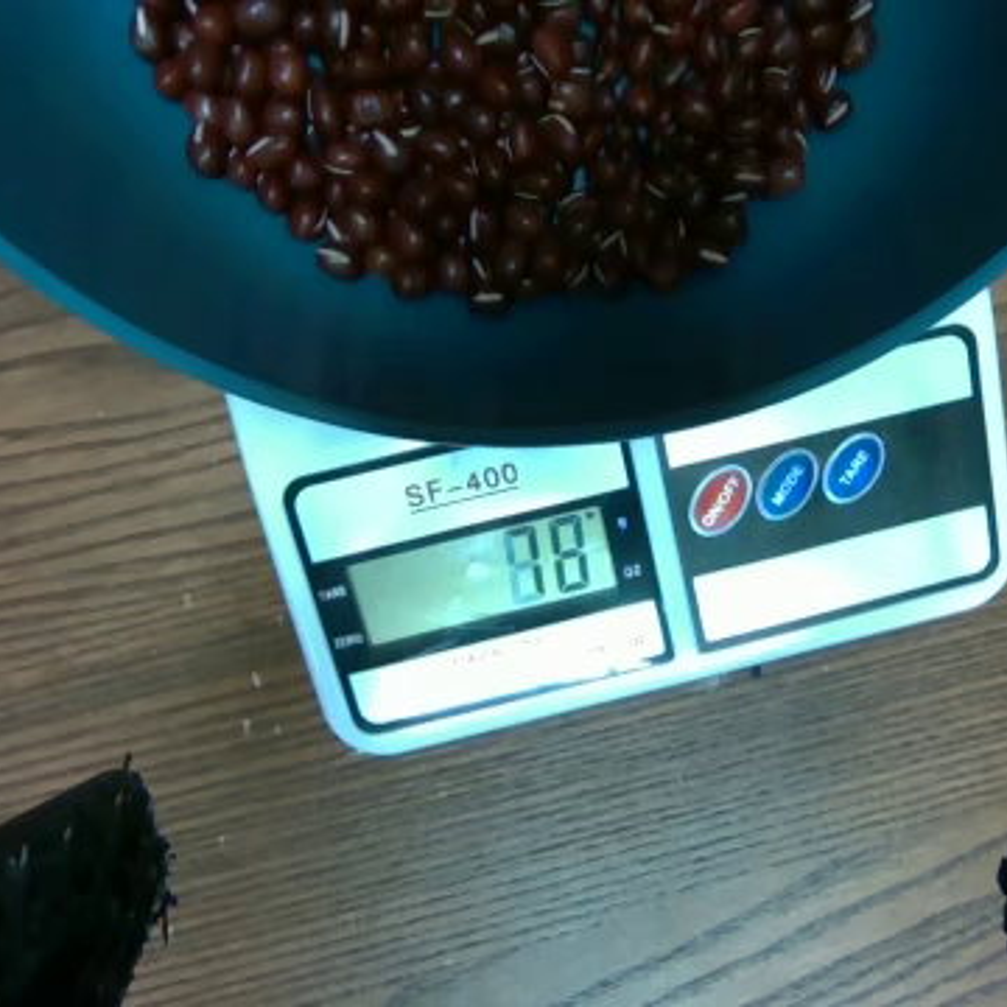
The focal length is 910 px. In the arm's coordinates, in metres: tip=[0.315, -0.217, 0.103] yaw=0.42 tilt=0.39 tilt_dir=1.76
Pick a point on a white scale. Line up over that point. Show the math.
White scale: pixel (527, 583)
Going straight down, the gripper lands at: (561, 634)
Error right in the image ~ -0.007 m
Error up in the image ~ 0.012 m
Image right, in the arm's axes = (cos(yaw), sin(yaw)) = (cos(0.42), sin(0.42)) = (0.913, 0.408)
Image up, in the arm's axes = (-sin(yaw), cos(yaw)) = (-0.408, 0.913)
Move = error right * image right + error up * image up = -0.007 * (0.913, 0.408) + 0.012 * (-0.408, 0.913) = (-0.011, 0.008) m
Target = tip + move = (0.315, -0.217) + (-0.011, 0.008) = (0.304, -0.209) m
Distance to move = sqrt((-0.011)**2 + 0.008**2) = 0.014 m
Already lined up (within 0.02 m)? 0.014 < 0.02, so yes
